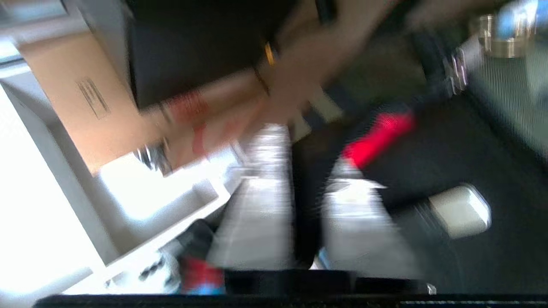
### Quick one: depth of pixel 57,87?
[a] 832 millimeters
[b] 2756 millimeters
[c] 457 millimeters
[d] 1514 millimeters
[c] 457 millimeters

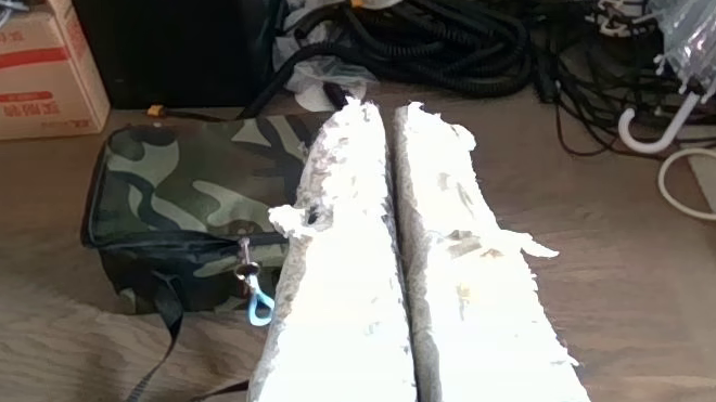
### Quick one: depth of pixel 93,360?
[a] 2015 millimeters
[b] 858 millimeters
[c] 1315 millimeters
[b] 858 millimeters

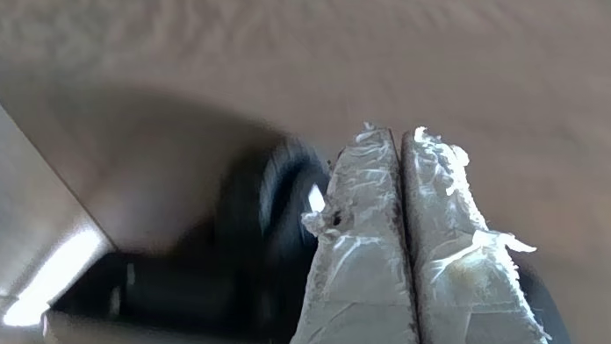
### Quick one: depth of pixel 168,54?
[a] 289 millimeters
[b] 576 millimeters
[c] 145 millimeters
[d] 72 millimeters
[b] 576 millimeters

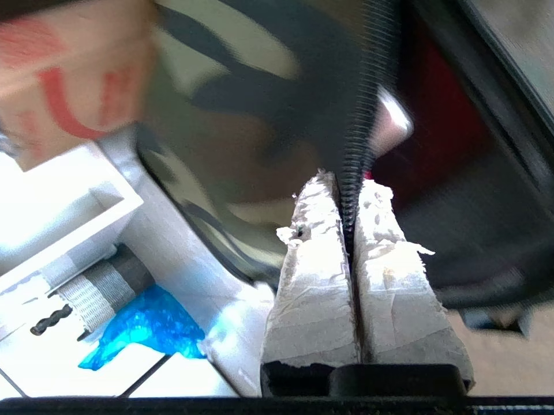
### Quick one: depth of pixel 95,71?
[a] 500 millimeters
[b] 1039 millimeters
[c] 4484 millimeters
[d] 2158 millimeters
[a] 500 millimeters

